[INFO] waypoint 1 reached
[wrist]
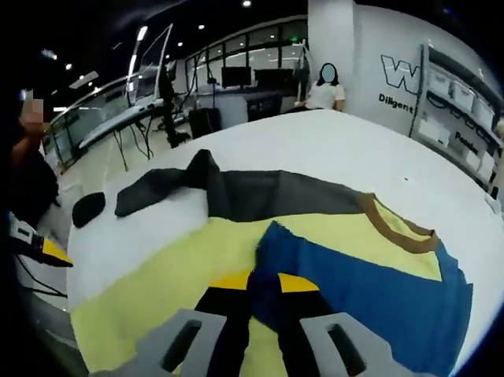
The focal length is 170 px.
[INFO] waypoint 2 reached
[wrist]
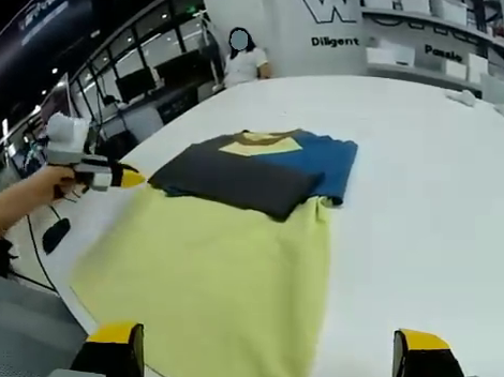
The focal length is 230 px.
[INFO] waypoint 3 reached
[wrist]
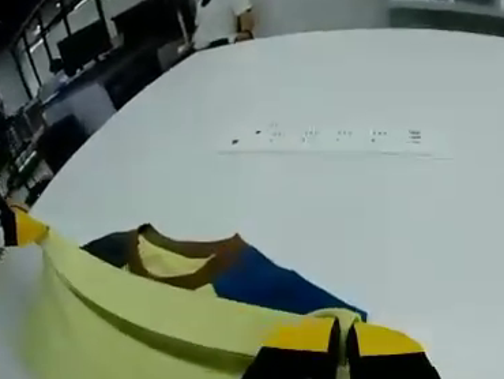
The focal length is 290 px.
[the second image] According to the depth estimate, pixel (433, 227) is 0.187 m from the camera.
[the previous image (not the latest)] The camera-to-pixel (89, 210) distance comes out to 0.432 m.
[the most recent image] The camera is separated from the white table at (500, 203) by 0.185 m.
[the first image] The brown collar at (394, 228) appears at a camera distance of 0.155 m.
